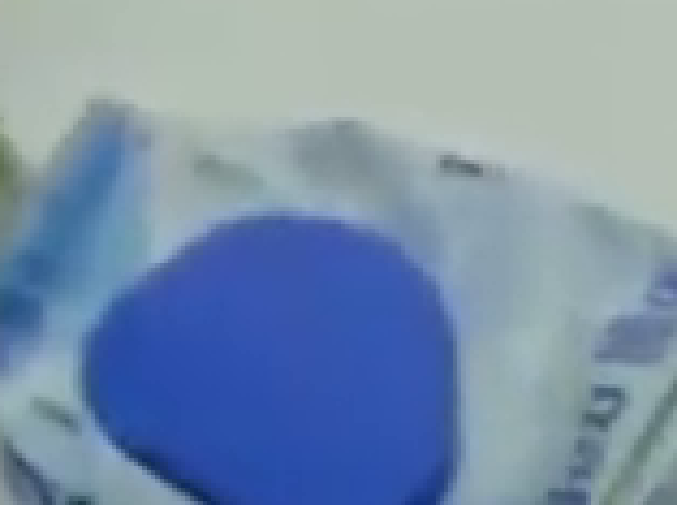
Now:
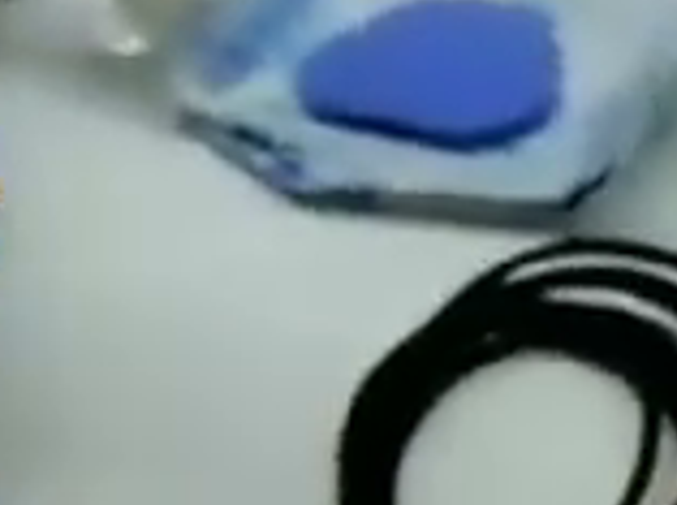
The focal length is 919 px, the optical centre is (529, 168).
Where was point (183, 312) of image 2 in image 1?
out of view
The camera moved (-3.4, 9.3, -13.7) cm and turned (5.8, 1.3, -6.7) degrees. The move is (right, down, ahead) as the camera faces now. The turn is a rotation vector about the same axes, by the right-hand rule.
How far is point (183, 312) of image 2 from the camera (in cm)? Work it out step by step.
In image 1: out of view, so can't triangulate
Depth by eye: about 27.2 cm
